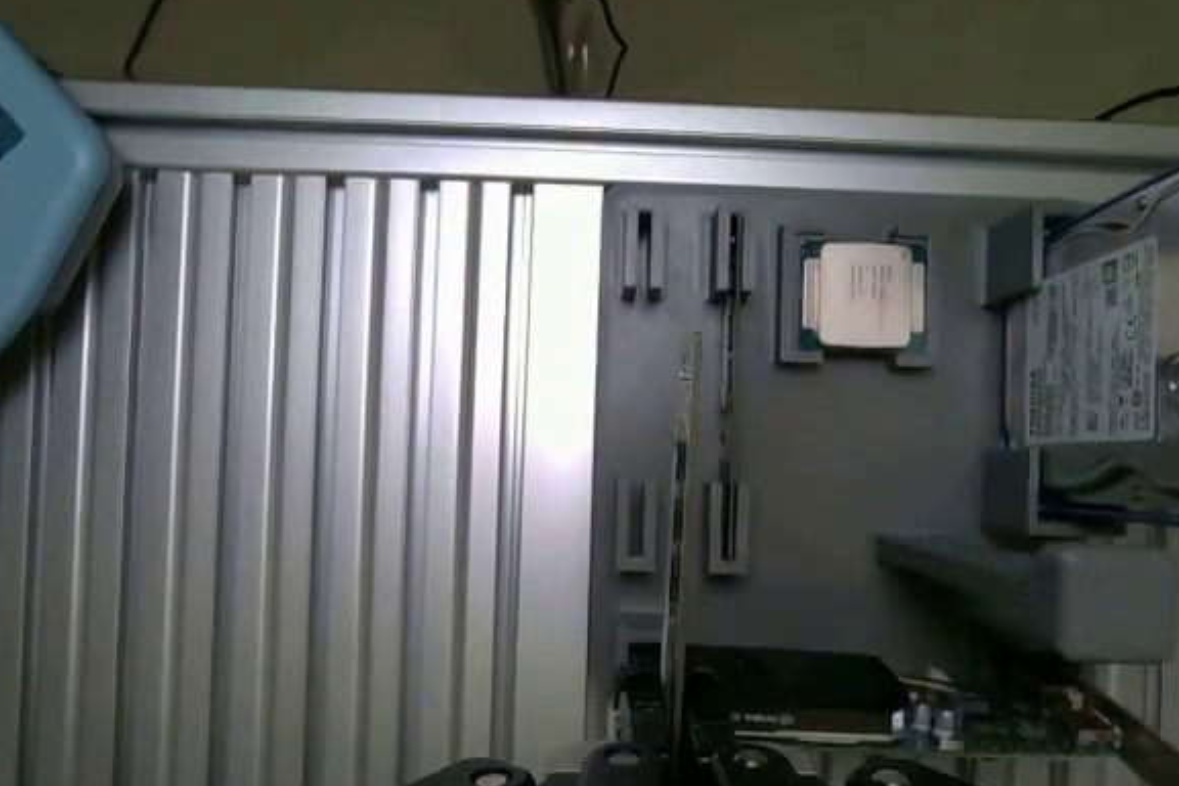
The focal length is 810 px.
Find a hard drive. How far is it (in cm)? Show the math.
Position in the image: (1116, 363)
Opposite edges: (1131, 191), (1131, 512)
Apparent size = 512 − 191 = 321 px
Actual size ≈ 10.3 cm
Depth = focal length × actual size ÷ apparent size = 810 × 10.3 ÷ 321 = 26.0 cm
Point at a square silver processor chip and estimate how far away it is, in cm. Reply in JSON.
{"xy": [862, 291], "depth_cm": 32.0}
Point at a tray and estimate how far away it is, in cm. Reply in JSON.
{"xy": [811, 486], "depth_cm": 33.2}
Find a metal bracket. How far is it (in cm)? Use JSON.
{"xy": [1165, 778], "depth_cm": 23.1}
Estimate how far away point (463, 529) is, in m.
0.338
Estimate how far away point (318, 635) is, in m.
0.335
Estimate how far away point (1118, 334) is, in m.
0.255
